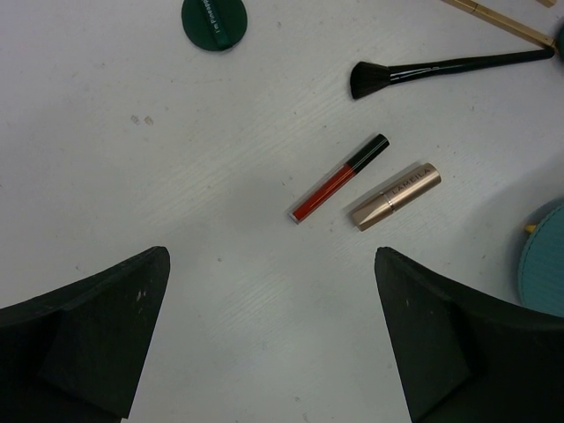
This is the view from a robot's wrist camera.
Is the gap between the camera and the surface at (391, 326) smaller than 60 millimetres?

no

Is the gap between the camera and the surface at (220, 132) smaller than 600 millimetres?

yes

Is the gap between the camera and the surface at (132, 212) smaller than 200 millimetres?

no

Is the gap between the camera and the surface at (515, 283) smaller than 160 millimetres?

no

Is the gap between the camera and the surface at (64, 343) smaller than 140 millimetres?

yes

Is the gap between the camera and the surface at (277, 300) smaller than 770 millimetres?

yes

